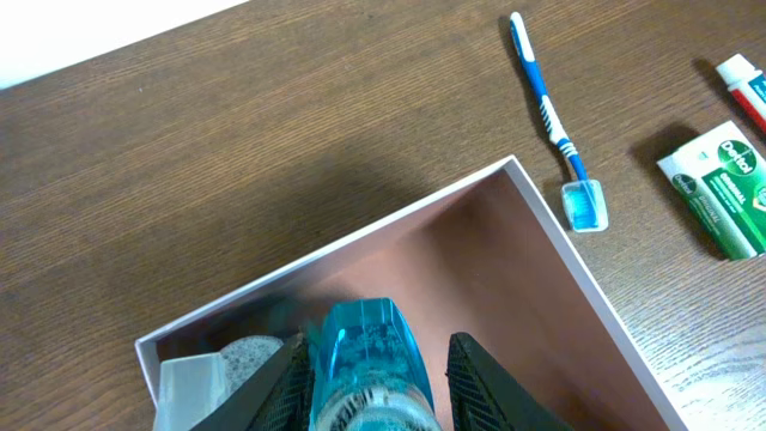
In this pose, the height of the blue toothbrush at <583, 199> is 1.7 centimeters.
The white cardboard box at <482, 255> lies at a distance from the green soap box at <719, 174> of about 17.5 centimeters.
